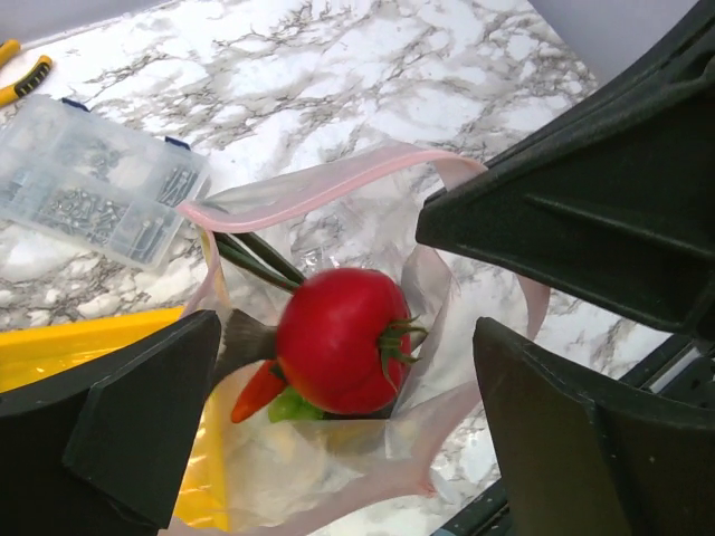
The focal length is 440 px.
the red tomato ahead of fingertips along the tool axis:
3.7 cm
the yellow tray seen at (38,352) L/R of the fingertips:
left
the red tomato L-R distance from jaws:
0.4 cm to the left
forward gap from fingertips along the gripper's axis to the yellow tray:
11.8 cm
